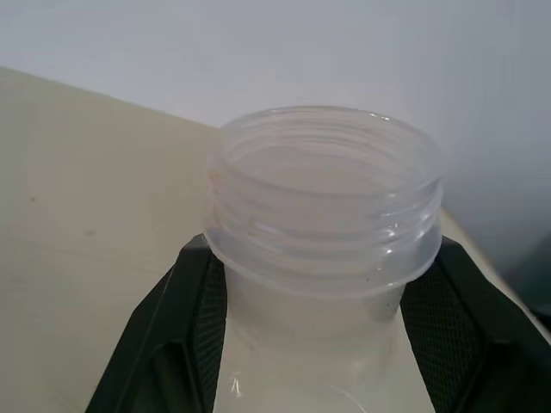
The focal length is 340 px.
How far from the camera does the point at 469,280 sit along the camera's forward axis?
0.221 ft

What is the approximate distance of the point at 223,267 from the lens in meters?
0.075

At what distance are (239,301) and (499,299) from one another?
52mm

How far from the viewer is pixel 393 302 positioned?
0.256 feet

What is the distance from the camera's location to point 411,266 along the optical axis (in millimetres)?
72

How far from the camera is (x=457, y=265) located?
71 mm

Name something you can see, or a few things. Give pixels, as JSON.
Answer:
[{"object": "larger flask", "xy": [323, 201]}]

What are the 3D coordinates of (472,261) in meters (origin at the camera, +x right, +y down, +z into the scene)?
(0.043, 0.012, 0.072)

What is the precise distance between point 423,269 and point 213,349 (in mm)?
47

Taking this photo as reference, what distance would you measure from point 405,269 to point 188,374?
4.8cm

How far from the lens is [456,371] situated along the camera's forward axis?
64 mm

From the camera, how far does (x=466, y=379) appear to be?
62 mm

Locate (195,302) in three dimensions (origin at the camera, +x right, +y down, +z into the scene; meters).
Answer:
(-0.014, 0.018, 0.063)

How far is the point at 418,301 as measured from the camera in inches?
3.03

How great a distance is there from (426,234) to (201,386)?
0.057 meters
